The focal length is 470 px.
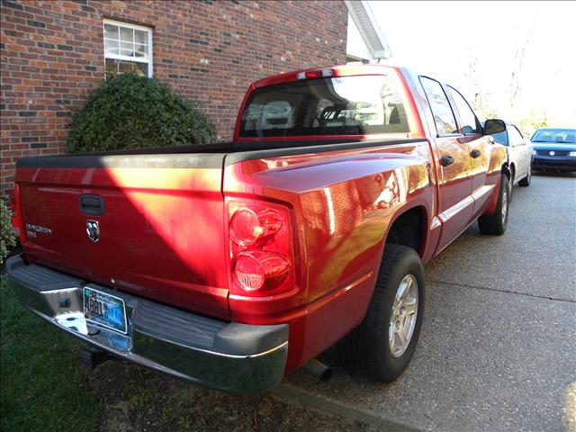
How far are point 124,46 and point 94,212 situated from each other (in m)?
5.70

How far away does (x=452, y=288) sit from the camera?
165 inches

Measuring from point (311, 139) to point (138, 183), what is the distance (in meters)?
2.07

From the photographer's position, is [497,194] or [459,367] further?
[497,194]

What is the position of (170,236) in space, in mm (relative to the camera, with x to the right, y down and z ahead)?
(-501, 86, 2016)

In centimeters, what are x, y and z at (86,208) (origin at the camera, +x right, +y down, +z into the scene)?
(-99, -4, 232)

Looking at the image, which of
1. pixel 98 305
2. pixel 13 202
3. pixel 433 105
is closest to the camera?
pixel 98 305

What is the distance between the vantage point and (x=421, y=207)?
3.12 m

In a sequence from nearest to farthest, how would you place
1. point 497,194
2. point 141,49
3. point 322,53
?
point 497,194, point 141,49, point 322,53

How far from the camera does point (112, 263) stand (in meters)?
2.26

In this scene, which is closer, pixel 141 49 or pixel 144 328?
pixel 144 328

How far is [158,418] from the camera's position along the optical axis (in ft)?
8.64

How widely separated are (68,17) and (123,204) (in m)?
5.31

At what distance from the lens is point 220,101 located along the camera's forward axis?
8.62m

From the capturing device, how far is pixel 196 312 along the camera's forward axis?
2035 mm

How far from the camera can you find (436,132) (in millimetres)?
3557

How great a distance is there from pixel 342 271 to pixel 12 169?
209 inches

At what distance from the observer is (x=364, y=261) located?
230 centimetres

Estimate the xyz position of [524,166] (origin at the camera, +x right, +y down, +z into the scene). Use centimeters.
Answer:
(482, -102, 963)

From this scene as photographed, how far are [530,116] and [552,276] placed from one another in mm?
12176

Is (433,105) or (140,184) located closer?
(140,184)

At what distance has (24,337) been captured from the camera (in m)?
3.52

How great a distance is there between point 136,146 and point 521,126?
1339cm
